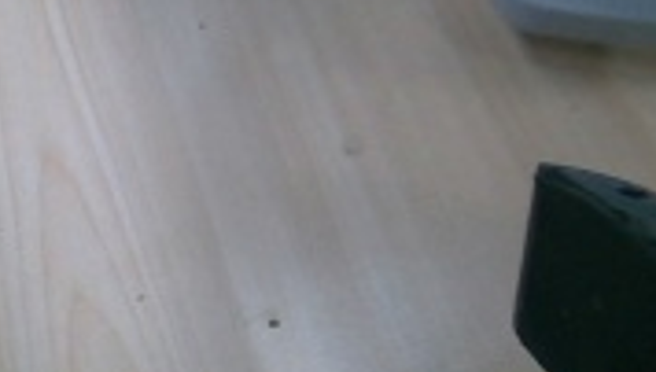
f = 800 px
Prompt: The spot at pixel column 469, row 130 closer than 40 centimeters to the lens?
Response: Yep.

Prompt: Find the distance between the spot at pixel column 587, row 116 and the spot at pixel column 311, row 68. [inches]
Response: 2.9

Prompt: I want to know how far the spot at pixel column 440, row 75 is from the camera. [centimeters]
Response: 23.3

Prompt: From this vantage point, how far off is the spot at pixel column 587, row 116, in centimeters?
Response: 23.3

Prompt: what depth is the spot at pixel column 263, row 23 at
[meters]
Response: 0.233

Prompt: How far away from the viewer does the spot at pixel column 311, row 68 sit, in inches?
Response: 9.0

